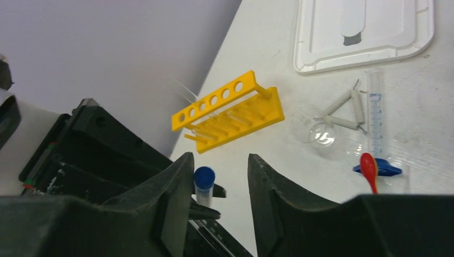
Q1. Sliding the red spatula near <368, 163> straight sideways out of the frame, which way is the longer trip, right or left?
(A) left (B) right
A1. (A)

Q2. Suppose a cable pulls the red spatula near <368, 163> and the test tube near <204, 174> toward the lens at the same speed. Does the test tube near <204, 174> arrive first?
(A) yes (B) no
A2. (A)

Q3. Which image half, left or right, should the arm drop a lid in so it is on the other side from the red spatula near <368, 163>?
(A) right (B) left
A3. (B)

